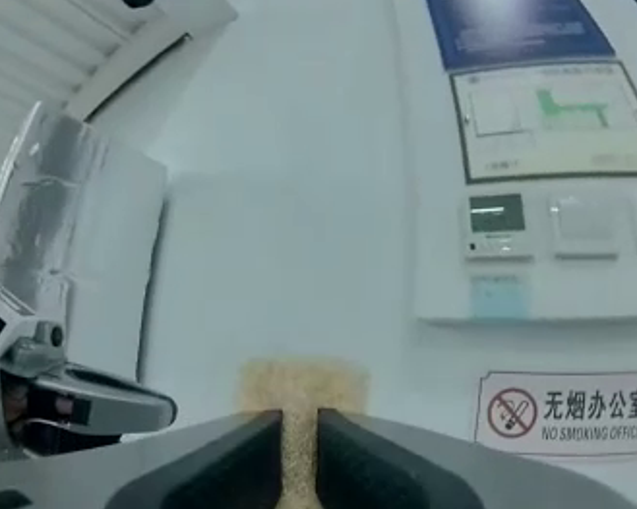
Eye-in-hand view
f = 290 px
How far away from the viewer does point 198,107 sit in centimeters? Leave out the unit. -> 78.3
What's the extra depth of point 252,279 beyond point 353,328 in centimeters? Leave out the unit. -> 9.7
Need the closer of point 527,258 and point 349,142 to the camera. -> point 527,258
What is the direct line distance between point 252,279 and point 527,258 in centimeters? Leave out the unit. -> 43.8
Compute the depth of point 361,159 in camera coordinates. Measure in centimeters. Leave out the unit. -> 50.4
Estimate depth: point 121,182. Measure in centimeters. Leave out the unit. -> 58.1
